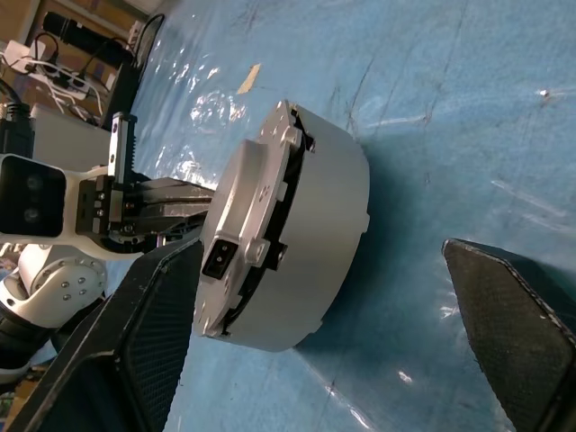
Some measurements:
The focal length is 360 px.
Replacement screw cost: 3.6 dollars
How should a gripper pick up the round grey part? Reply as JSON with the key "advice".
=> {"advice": "Grip it firmly by its smooth outer sides, and avoid pressing on the socket or the open gap near the rim."}
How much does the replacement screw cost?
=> 3.6 dollars
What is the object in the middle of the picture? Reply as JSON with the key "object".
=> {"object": "a round silver-grey metal housing with a small black connector socket"}
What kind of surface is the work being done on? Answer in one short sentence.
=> It is a blue surface that looks covered in shiny, scuffed clear plastic.
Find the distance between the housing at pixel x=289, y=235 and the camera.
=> 10.2 cm
